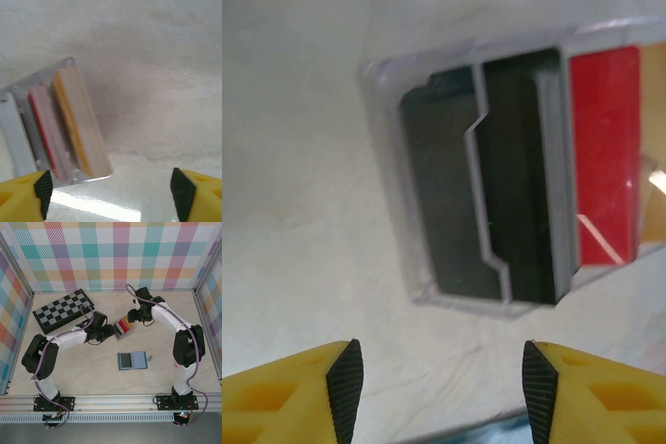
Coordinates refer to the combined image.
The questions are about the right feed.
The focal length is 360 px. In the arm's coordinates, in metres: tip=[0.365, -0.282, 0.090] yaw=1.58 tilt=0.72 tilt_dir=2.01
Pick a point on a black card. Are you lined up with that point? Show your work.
Black card: at (519, 176)
Spot straight below the gripper: (335, 288)
Offset right in the image: about 0.046 m
Offset up in the image: about 0.045 m
Image right, in the arm's axes = (cos(yaw), sin(yaw)) = (cos(1.58), sin(1.58)) = (-0.009, 1.000)
Image up, in the arm's axes = (-sin(yaw), cos(yaw)) = (-1.000, -0.009)
Move = offset right * image right + offset up * image up = 0.046 * (-0.009, 1.000) + 0.045 * (-1.000, -0.009) = (-0.045, 0.046) m
New position = tip + move = (0.365, -0.282) + (-0.045, 0.046) = (0.320, -0.236) m
Length of the move = sqrt((-0.045)^2 + 0.046^2) = 0.064 m
Lined up (within 0.02 m)? 0.064 >= 0.02, so no
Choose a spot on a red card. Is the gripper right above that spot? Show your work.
Red card: at (604, 157)
Spot straight below the gripper: (335, 288)
Offset right in the image: about 0.084 m
Offset up in the image: about 0.050 m
Image right, in the arm's axes = (cos(yaw), sin(yaw)) = (cos(1.58), sin(1.58)) = (-0.009, 1.000)
Image up, in the arm's axes = (-sin(yaw), cos(yaw)) = (-1.000, -0.009)
Move = offset right * image right + offset up * image up = 0.084 * (-0.009, 1.000) + 0.050 * (-1.000, -0.009) = (-0.051, 0.084) m
New position = tip + move = (0.365, -0.282) + (-0.051, 0.084) = (0.314, -0.198) m
Length of the move = sqrt((-0.051)^2 + 0.084^2) = 0.098 m
Lined up (within 0.02 m)? 0.098 >= 0.02, so no
